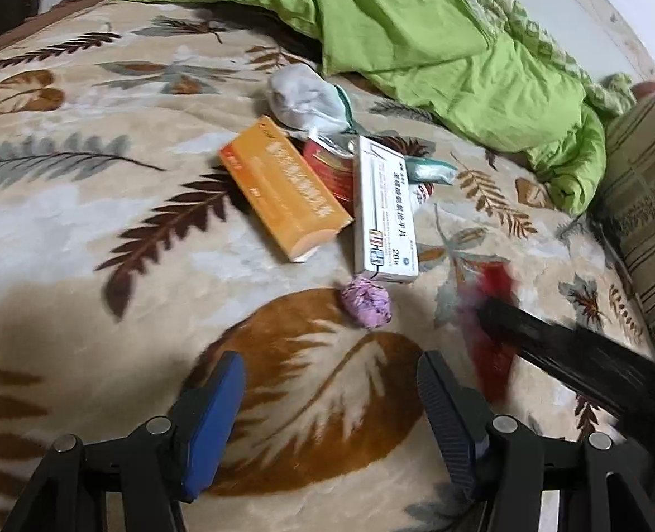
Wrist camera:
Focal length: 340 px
The z-distance from the camera to the spot at (389, 132) is 414 mm.
As far as I can tell, the spot at (606, 330) is 369 mm from the camera.
The spot at (456, 182) sits deeper in the scene than the spot at (171, 454), by 348 mm.
Along the camera's viewing axis, the spot at (287, 79) is 282 mm out.
Measured from the camera, the spot at (555, 112) sits behind the spot at (139, 85) by 260 mm.
The spot at (171, 454) lies at a distance from the spot at (389, 132) of about 426 mm.
The real-world distance between the spot at (555, 112) and the spot at (139, 85) is approximately 706 mm.
